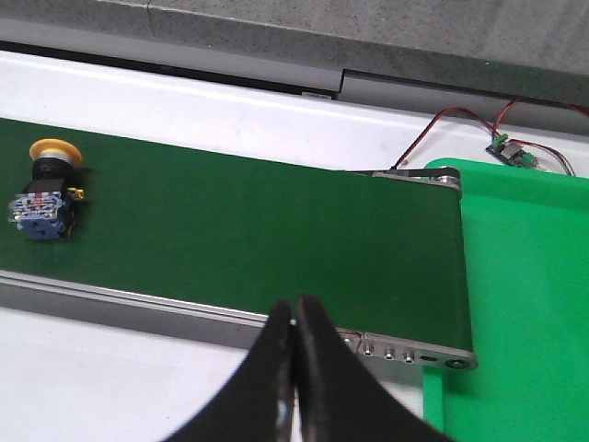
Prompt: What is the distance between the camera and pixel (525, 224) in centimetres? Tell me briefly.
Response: 46.5cm from the camera.

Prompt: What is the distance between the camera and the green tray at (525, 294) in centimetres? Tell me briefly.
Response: 41.4cm from the camera.

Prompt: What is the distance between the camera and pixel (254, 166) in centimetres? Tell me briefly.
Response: 40.1cm from the camera.

